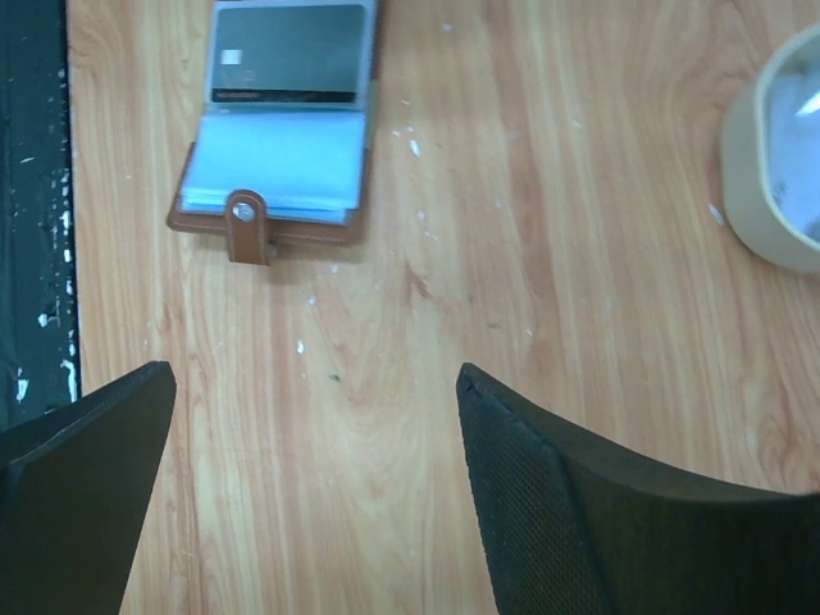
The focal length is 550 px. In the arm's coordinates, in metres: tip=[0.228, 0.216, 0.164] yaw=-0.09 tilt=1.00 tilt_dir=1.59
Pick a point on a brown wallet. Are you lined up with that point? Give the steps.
Brown wallet: at (250, 231)
Spot straight below the gripper: (366, 375)
Offset right in the picture: about -0.053 m
Offset up in the picture: about 0.071 m
Picture right, in the arm's axes = (cos(yaw), sin(yaw)) = (cos(-0.09), sin(-0.09)) = (0.996, -0.090)
Picture up, in the arm's axes = (-sin(yaw), cos(yaw)) = (0.090, 0.996)
Move = offset right * picture right + offset up * picture up = -0.053 * (0.996, -0.090) + 0.071 * (0.090, 0.996) = (-0.046, 0.075) m
Goal = tip + move = (0.228, 0.216) + (-0.046, 0.075) = (0.182, 0.291) m
Length of the move = sqrt((-0.046)^2 + 0.075^2) = 0.088 m
Lined up (within 0.02 m)? 0.088 >= 0.02, so no
